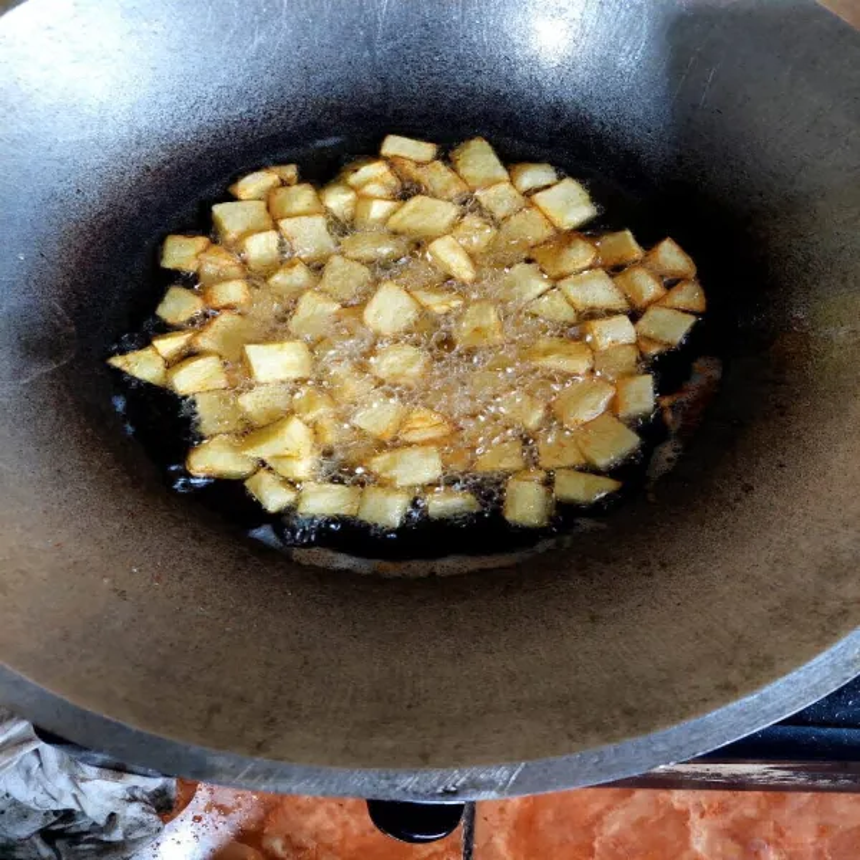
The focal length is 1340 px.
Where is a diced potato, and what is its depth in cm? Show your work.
Position in the image: (407, 466)
Edge pixels: (369, 467), (440, 463)
Size in the image = √((440 − 369)² + (467 − 463)²) = 71 px
True size ≈ 2.0 cm
Distance from the camera = focal length × true size / size in the image = 1340 × 2.0 / 71 = 37.7 cm
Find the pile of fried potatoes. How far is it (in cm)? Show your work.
Position in the image: (414, 337)
Edge pixels: (109, 363), (690, 328)
Size in the image = √((690 − 109)² + (363 − 328)²) = 582 px
True size ≈ 17.6 cm
Distance from the camera = focal length × true size / size in the image = 1340 × 17.6 / 582 = 40.5 cm
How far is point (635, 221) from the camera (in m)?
0.44
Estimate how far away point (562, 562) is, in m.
0.36
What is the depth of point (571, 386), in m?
0.40
